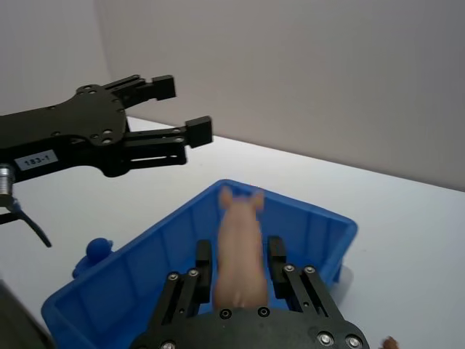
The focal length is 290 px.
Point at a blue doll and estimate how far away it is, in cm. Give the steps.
Location: (98, 249)
Edges: (77, 264), (111, 240)
Size in the image = √((111 - 77)² + (264 - 240)²) = 42 px
Actual size ≈ 4.6 cm
Depth = focal length · actual size / size in the image = 290 · 4.6 / 42 = 31.8 cm
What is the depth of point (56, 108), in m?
0.194
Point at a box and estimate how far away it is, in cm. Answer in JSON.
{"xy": [320, 226], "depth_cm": 31.4}
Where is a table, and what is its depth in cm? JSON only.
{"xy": [407, 219], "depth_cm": 40.1}
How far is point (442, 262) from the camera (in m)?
0.332
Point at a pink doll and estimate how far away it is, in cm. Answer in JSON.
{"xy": [240, 233], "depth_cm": 15.2}
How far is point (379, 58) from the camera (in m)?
0.451
